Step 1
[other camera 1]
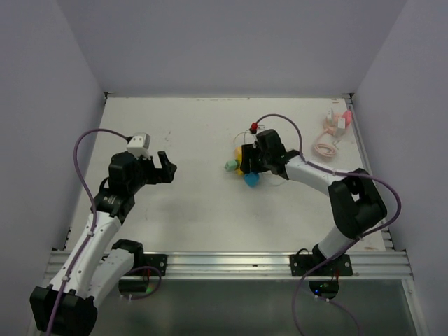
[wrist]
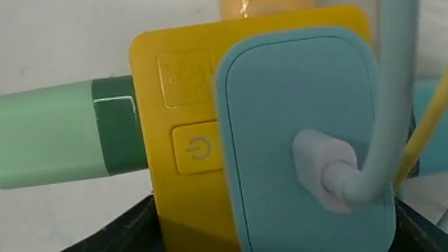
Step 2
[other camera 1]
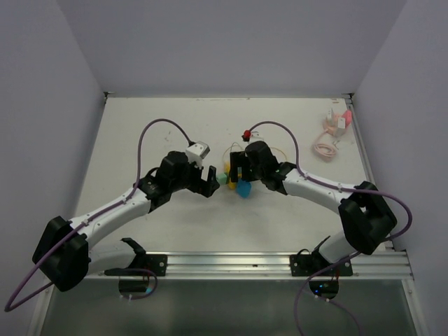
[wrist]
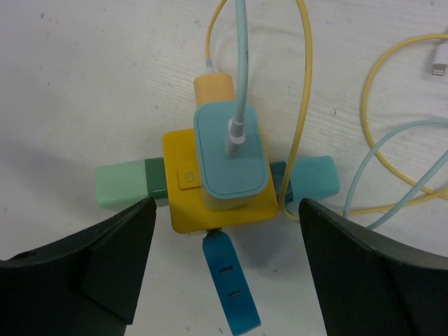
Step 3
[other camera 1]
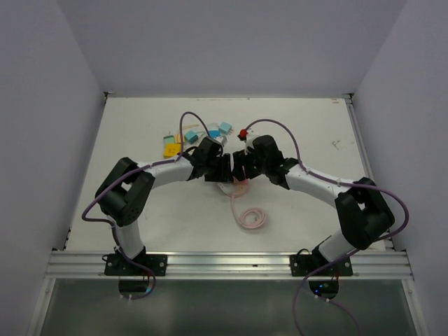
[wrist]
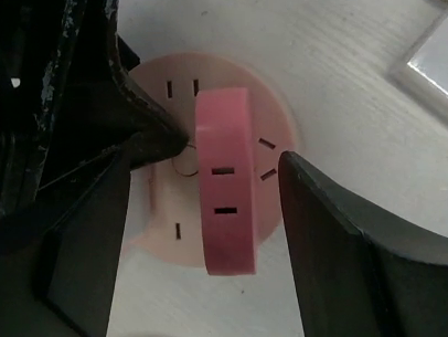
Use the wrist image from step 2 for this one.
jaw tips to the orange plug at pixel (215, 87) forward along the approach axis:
7.5 centimetres
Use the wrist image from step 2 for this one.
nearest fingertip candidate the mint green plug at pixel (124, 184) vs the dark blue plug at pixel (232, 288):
the dark blue plug
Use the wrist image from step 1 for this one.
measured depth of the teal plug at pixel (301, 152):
10.6 centimetres
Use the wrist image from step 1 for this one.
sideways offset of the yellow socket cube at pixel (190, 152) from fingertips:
left 2.0 centimetres
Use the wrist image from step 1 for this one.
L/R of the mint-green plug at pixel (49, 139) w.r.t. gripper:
left
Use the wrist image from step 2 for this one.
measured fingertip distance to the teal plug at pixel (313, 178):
5.9 centimetres
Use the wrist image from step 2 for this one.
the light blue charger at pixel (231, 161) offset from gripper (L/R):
right 0.2 centimetres
